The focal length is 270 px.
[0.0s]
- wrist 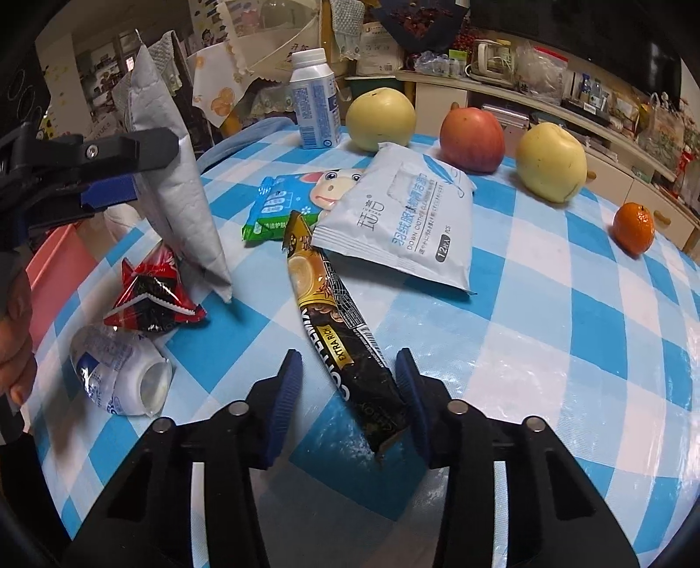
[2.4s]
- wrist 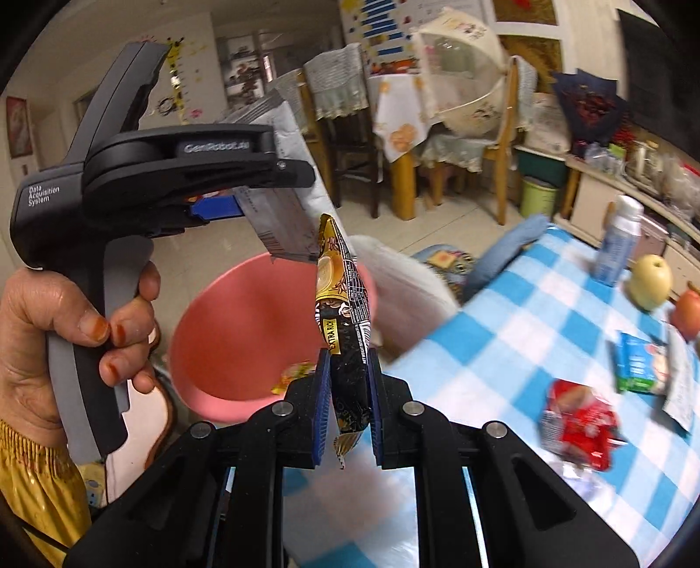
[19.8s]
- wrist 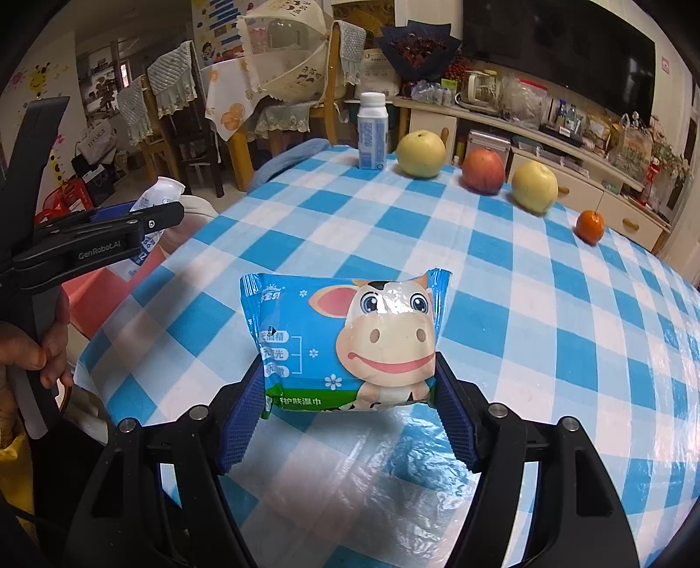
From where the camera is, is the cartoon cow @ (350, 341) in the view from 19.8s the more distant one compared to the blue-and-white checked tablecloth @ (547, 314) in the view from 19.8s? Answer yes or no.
no
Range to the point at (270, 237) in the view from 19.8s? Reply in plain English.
About 301 millimeters.
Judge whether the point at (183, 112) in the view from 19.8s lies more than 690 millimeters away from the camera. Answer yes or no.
yes
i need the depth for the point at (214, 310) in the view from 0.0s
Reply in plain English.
About 158 millimeters from the camera.
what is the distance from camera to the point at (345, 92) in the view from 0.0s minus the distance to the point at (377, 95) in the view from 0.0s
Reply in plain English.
937 millimeters farther.
